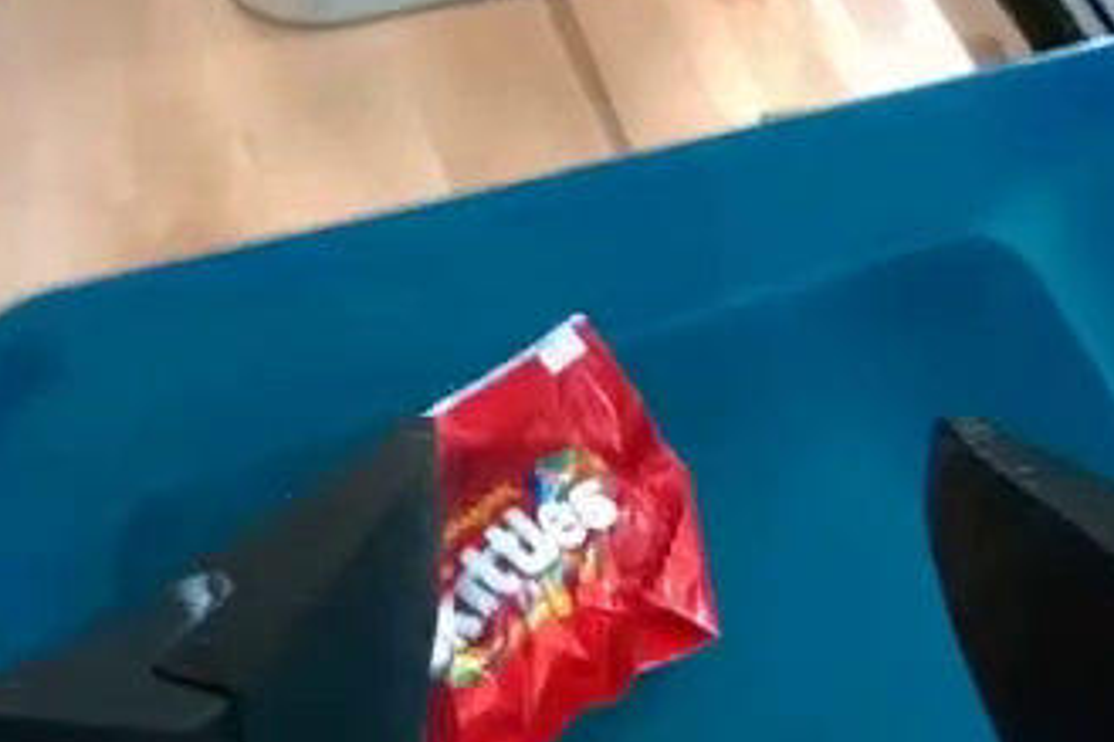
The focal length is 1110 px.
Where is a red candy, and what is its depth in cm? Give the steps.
Position in the image: (573, 601)
Opposite edges: (438, 433), (614, 697)
Span in the image = √((614 - 438)² + (697 - 433)²) = 317 px
Physical span ≈ 6.3 cm
Depth = focal length × physical span / span in the image = 1110 × 6.3 / 317 = 22.1 cm
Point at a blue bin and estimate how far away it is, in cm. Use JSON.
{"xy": [1010, 245], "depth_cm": 28.8}
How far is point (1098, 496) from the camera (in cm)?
8.6
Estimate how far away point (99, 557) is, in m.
0.209
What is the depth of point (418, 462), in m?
0.091
